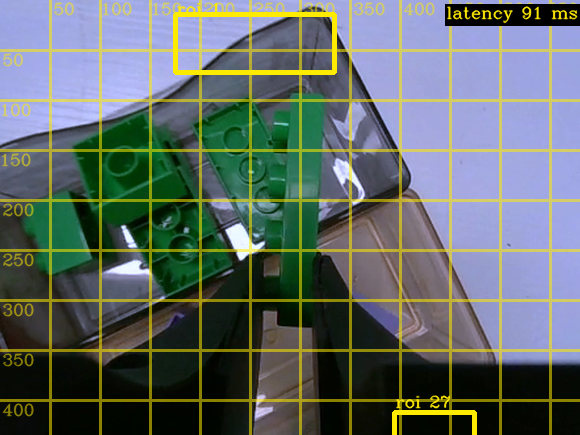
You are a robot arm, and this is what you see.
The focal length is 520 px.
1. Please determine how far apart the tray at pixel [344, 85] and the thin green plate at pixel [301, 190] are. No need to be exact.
84 mm.
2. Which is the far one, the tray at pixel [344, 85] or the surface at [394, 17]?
The surface at [394, 17].
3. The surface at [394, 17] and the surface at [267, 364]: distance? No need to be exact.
189 mm.
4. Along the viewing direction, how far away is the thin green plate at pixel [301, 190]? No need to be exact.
140 mm.
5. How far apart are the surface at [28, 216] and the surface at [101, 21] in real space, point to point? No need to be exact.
102 mm.
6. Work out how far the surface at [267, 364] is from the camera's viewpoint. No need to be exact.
255 mm.
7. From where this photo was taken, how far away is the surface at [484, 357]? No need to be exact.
194 mm.
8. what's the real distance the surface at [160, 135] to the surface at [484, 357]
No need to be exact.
151 mm.
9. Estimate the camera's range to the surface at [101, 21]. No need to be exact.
254 mm.
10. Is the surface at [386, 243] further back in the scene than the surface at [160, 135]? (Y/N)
Y.
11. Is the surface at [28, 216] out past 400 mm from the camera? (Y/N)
N.
